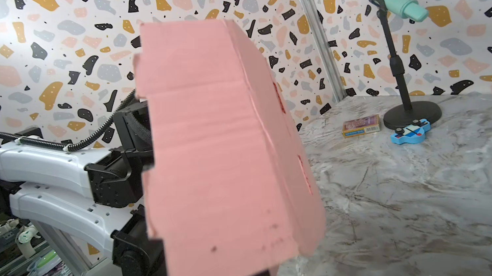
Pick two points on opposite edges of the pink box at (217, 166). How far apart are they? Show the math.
Physical size ≈ 9.0 cm
Endpoints: (167, 22), (254, 273)
Size in pixels = √((254 − 167)² + (273 − 22)²) = 266 px
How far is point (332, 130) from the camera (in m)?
0.671
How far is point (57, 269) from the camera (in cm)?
70.2
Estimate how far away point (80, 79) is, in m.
0.618
